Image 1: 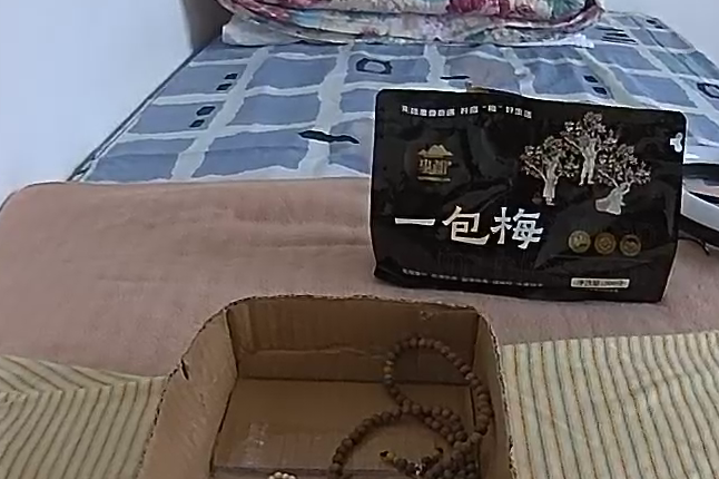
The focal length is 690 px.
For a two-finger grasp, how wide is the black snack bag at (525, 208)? 6.0 inches.
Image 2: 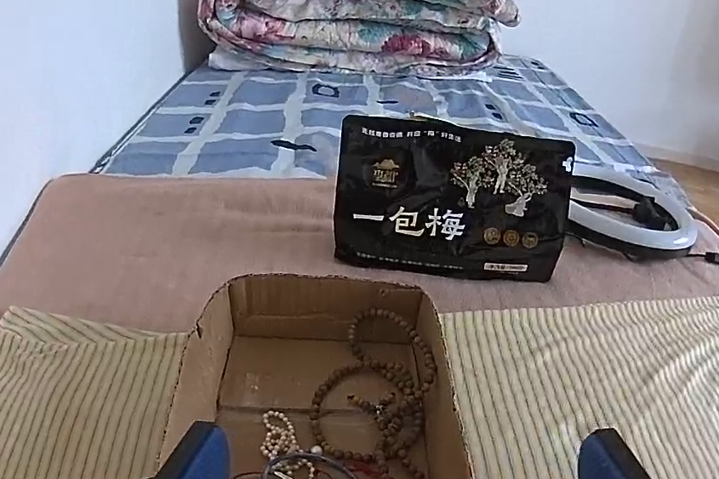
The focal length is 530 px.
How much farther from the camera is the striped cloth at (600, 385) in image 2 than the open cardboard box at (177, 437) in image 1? 3.4 inches.
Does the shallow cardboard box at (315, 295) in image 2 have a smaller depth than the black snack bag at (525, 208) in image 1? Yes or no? Yes.
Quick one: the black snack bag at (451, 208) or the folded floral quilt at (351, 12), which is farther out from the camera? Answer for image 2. The folded floral quilt.
